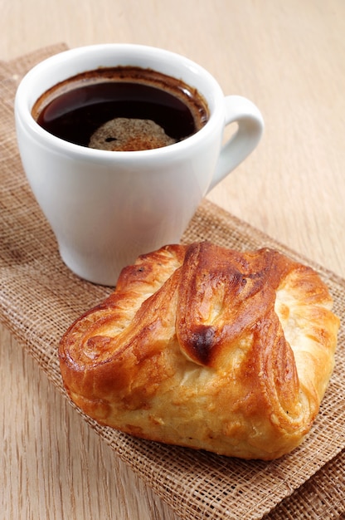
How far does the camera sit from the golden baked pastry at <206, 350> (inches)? Roughly 15.1 in from the viewpoint.
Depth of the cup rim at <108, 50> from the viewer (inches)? It's about 18.4 in away.
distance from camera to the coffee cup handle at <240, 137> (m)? Somewhere near 0.471 m.
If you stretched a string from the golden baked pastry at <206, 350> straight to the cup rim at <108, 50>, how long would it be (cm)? Around 14.4 cm.
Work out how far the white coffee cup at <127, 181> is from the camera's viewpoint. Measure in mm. Depth: 425 mm.
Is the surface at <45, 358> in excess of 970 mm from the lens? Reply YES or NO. NO
